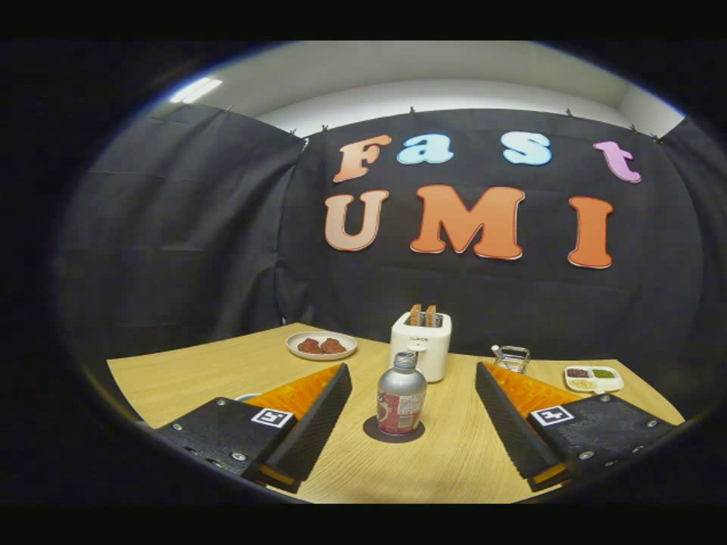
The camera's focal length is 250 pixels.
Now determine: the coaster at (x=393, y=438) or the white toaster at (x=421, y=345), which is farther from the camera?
white toaster

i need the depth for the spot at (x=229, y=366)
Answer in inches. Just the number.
20.8

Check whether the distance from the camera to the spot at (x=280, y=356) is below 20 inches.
Nope

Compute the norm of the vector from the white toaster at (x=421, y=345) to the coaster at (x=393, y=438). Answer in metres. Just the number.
0.244

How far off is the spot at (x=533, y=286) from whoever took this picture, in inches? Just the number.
25.5

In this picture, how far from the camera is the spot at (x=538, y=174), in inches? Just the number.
24.1

